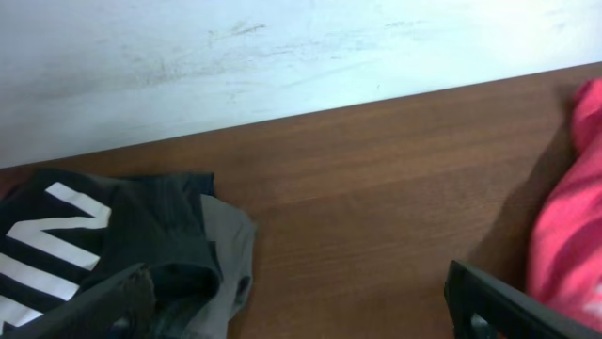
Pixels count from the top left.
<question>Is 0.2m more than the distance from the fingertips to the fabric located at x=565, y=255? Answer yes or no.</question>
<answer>no</answer>
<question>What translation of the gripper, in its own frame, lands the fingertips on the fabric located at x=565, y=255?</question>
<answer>right 0.320m, down 0.181m, forward 0.213m</answer>
